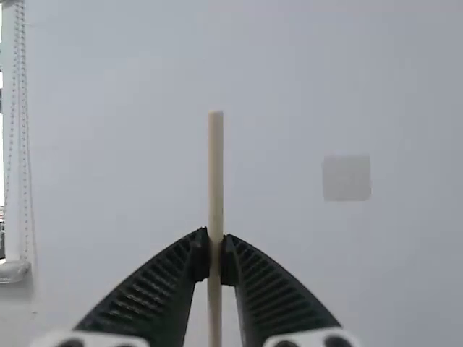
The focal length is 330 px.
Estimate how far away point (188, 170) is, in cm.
44.1
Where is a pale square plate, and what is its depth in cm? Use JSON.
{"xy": [347, 178], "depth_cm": 37.8}
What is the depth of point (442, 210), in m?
0.348
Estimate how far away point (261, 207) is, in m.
0.413
